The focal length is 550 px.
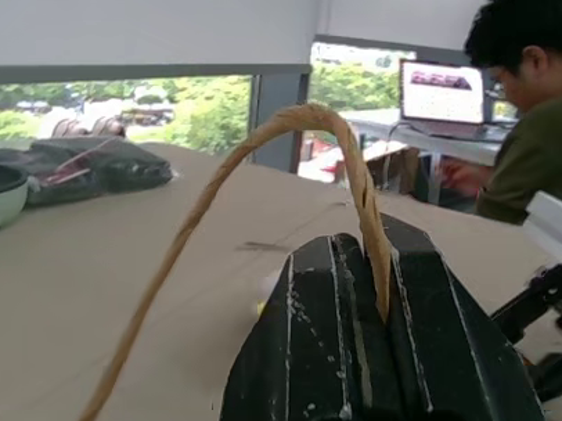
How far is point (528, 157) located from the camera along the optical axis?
0.932 metres

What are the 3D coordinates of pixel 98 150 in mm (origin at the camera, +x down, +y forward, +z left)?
(-74, 678, 222)

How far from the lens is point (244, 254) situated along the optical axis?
1.776 ft

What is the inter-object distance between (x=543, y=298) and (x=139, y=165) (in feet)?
1.673

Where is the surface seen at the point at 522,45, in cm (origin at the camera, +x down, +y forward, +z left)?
(-29.2, 94.4, -42.5)

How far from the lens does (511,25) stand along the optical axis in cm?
94.8

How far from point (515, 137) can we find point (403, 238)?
3.212 feet

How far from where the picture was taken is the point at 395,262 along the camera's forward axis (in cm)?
7.3

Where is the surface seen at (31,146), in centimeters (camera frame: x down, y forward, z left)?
(-7.6, 65.1, 29.2)

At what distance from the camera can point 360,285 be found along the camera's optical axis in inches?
2.85

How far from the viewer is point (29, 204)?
1.929 ft

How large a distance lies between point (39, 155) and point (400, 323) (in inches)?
25.38

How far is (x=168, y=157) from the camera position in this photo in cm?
86.1

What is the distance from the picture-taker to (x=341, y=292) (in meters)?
0.070

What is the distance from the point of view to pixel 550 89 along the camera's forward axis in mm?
944

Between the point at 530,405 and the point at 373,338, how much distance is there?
18 mm
